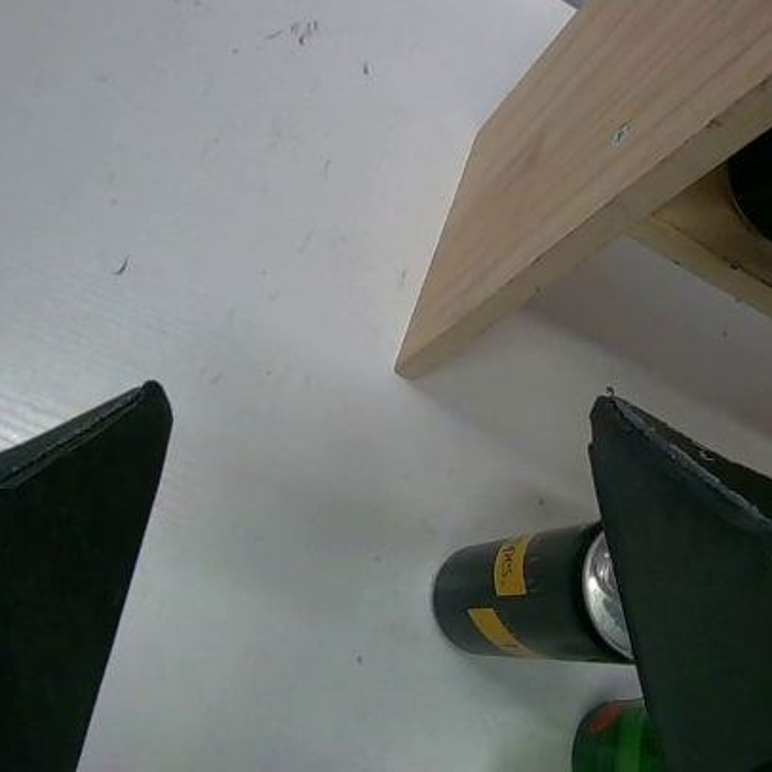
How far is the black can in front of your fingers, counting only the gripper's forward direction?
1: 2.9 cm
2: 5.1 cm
1
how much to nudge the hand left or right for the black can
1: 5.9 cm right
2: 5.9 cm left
1
